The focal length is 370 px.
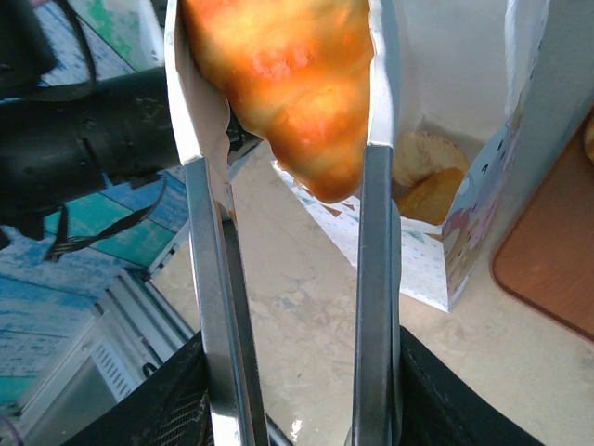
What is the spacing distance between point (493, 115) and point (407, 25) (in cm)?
14.2

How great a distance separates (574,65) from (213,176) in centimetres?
54.6

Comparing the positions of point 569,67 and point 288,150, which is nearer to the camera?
point 288,150

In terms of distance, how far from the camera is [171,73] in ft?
0.329

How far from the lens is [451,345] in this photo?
38.9 centimetres

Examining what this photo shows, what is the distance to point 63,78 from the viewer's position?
415 millimetres

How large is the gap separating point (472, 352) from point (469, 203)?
24.9 centimetres

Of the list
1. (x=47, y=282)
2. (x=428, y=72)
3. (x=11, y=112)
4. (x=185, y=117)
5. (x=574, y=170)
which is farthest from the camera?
(x=47, y=282)

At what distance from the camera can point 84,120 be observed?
17.8 centimetres

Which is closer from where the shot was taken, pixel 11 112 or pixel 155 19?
pixel 11 112

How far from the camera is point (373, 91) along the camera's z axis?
0.296 ft

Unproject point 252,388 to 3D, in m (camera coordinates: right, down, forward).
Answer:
(-0.010, 0.040, 0.086)

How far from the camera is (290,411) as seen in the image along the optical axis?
42.7 cm

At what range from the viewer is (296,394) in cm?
43.2

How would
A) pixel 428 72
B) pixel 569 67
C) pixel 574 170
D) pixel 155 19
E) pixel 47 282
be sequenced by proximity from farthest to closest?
pixel 47 282 > pixel 569 67 > pixel 574 170 > pixel 428 72 > pixel 155 19

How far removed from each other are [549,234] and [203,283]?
422 millimetres

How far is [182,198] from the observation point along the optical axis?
63.5 centimetres

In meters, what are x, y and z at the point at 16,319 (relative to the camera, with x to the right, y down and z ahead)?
(-0.412, 0.144, 0.527)

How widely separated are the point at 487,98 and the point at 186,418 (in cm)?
39.2

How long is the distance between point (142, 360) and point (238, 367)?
53.4cm

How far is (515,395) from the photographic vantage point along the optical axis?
35.0 centimetres

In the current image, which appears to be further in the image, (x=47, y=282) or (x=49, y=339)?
(x=49, y=339)

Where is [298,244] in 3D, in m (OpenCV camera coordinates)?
(0.002, 0.033, 0.508)
